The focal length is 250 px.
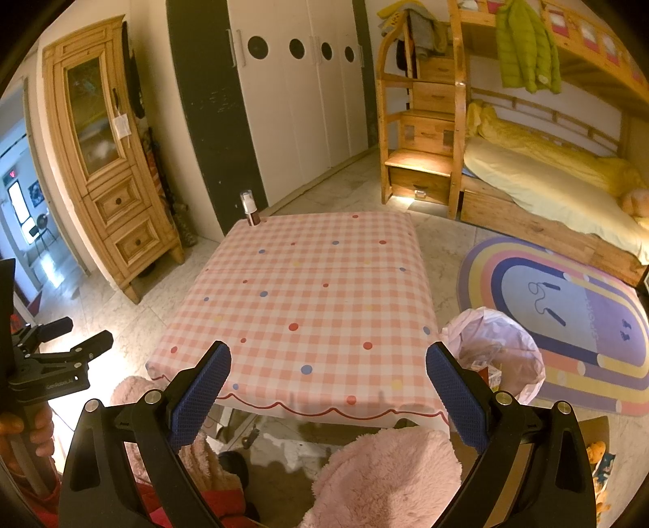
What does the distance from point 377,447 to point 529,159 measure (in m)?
1.96

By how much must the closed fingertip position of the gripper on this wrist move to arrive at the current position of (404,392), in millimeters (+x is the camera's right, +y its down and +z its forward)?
(92, 105, 143)

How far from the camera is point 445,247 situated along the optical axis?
3.729 feet

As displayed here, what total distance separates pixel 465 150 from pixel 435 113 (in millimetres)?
608

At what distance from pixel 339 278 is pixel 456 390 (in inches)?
14.27

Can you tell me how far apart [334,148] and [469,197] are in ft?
4.06

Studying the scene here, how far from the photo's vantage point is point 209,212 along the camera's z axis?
4.094 ft

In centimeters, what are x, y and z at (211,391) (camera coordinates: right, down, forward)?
(-4.8, 4.7, 8.7)

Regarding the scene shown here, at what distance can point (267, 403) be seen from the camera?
0.29 m

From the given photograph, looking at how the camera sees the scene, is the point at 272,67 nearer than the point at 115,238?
No

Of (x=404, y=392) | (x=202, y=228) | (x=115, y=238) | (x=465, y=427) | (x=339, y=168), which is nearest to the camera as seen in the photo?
(x=465, y=427)

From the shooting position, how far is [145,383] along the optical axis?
31.3 cm

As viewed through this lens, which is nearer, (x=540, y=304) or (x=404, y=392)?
(x=404, y=392)

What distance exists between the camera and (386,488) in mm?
173

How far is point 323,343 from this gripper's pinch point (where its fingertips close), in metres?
0.22

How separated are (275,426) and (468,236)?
49.15 inches

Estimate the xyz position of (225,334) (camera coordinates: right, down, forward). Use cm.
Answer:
(-16.5, 9.3, 37.2)

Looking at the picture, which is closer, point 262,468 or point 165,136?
point 262,468

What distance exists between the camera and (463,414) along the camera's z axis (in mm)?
71

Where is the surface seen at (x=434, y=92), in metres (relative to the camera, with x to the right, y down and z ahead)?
(0.811, -1.396, 1.397)

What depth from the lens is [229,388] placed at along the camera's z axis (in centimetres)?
30.1

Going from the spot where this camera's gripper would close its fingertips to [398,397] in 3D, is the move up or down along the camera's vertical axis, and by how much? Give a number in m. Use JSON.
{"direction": "down", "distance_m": 0.109}

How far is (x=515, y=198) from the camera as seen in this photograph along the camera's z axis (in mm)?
990

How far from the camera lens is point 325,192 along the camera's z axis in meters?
1.77

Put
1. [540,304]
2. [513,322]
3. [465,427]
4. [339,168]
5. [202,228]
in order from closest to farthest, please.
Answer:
1. [465,427]
2. [513,322]
3. [540,304]
4. [202,228]
5. [339,168]

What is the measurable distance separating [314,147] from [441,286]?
1.40 m

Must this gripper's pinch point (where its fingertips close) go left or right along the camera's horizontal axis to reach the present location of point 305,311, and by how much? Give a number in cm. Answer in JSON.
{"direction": "left", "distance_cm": 3.7}
